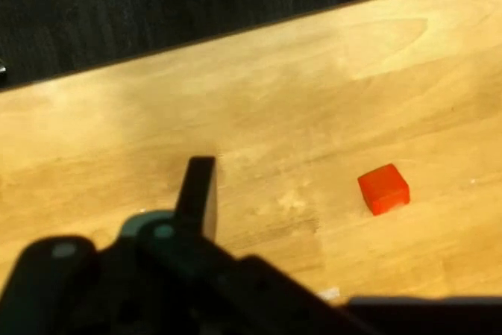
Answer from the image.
Is the orange-red block seen at <386, 194> narrow enough for the jaws at an opening of 2 centimetres?
A) Yes B) No
-> B
If the camera stays put, does the orange-red block seen at <386, 194> need to go right or left to end up horizontally centred?
A) left B) right
-> A
